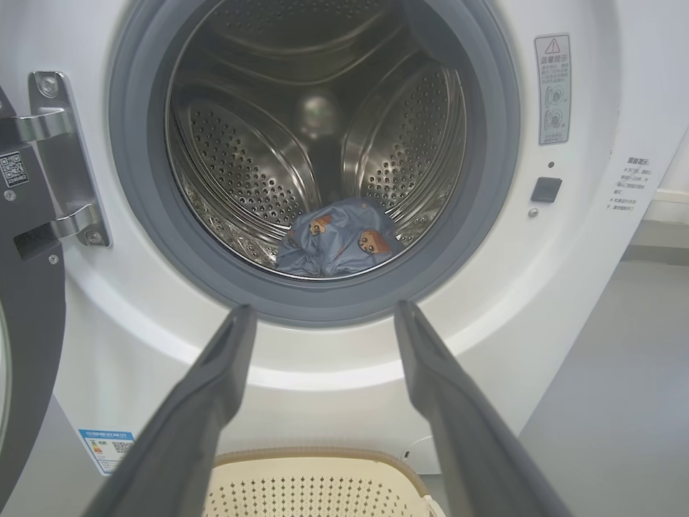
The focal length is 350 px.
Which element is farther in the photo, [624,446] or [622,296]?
[622,296]

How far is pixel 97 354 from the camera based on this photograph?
13.32 inches

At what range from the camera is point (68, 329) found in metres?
0.32

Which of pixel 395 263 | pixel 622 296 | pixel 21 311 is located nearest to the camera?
pixel 21 311

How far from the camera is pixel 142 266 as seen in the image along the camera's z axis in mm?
311

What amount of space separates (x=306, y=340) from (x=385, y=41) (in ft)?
1.35

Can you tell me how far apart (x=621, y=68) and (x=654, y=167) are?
3.59 inches

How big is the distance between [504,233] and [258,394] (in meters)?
0.30

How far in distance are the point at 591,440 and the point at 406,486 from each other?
0.40m

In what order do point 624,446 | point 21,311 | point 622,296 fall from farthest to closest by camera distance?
1. point 622,296
2. point 624,446
3. point 21,311

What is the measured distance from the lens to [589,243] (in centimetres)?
30.8

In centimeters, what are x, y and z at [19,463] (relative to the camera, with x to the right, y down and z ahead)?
(-23.9, 15.2, 24.0)

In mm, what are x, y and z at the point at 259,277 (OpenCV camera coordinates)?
(-91, 21, 373)

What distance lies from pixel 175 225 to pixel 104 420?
27.4 centimetres

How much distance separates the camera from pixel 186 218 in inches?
12.58

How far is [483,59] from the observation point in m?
0.24

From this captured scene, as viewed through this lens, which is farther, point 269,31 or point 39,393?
point 269,31

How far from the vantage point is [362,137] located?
57.7 centimetres

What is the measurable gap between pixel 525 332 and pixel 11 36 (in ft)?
1.59

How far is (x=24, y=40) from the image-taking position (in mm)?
210

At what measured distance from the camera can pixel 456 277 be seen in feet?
1.13

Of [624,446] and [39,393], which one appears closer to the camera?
[39,393]

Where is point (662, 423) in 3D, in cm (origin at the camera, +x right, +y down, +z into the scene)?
(58.6, 30.4, 63.1)
